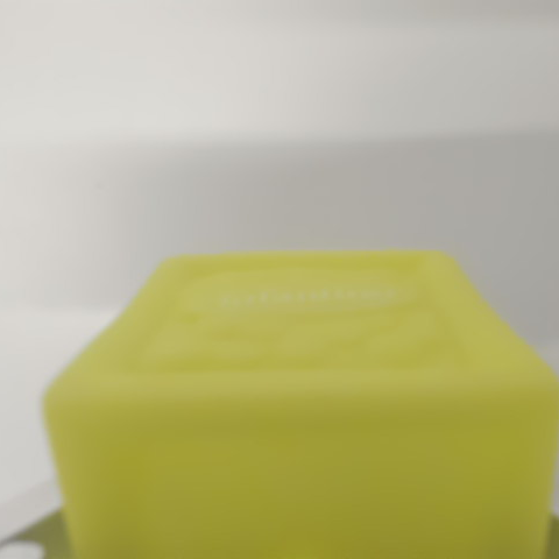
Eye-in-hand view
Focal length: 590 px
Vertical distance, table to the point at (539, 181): 0.0 cm
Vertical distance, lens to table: 15.6 cm
